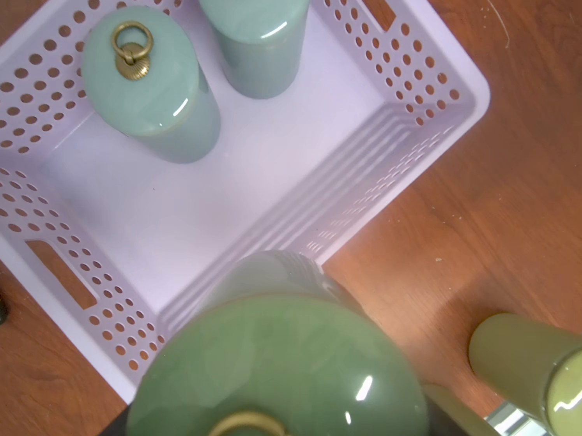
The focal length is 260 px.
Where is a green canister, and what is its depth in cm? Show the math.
Location: (150, 94)
Opposite edges: (96, 110), (200, 67)
Apparent size = √((200 − 96)² + (110 − 67)²) = 113 px
True size ≈ 7.7 cm
Depth = focal length × true size / apparent size = 260 × 7.7 / 113 = 17.7 cm
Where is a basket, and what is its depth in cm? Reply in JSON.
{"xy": [147, 226], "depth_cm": 26.9}
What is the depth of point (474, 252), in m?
0.27
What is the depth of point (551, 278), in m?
0.28
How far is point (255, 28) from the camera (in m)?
0.18
